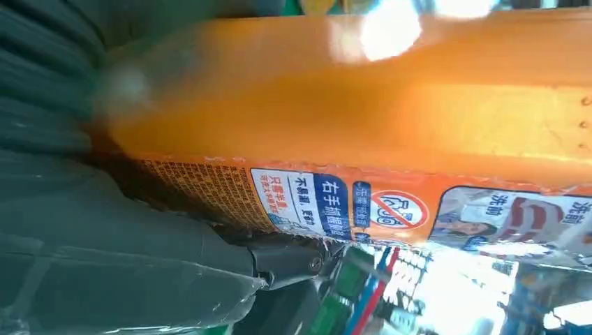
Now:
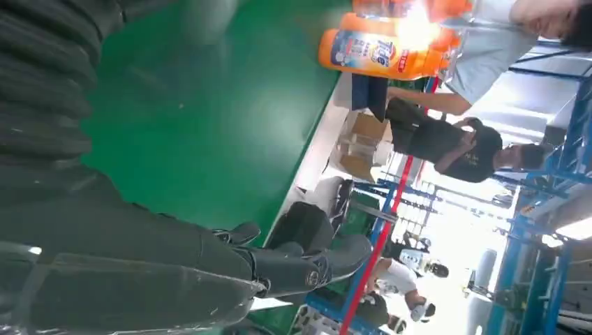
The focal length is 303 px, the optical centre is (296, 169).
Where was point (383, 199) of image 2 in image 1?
[379, 256]
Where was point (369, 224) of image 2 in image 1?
[361, 281]
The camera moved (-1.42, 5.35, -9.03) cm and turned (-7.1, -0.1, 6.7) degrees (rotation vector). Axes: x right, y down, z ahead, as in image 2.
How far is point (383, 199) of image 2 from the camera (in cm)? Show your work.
Match in image 1: (379, 256)
Lens distortion: small
Corrected for the turn = (379, 256) rotated by (7.1, 0.1, -6.7) degrees = (385, 207)
Shift in y = 207 - 199 = 8 px, too small to triangulate
Depth ~ 277.5 cm
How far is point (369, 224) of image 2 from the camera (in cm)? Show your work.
Match in image 1: (361, 281)
Lens distortion: small
Corrected for the turn = (361, 281) rotated by (7.1, 0.1, -6.7) degrees = (369, 232)
Shift in y = 232 - 224 = 8 px, too small to triangulate
Depth ~ 268.6 cm
